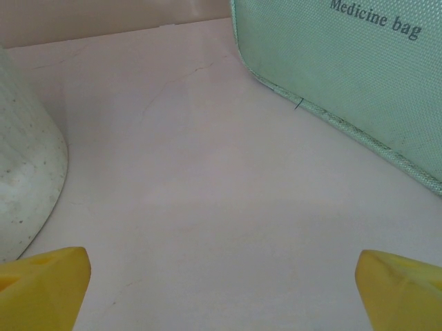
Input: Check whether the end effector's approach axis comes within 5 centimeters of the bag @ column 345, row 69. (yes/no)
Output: No
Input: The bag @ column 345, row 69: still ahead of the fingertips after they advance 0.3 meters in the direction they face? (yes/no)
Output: No
